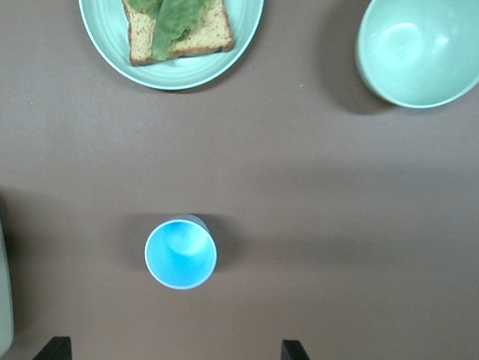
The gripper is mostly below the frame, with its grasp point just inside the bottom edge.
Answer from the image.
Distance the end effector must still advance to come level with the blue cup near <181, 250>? 30.1 cm
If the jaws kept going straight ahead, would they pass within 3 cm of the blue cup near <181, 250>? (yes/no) yes
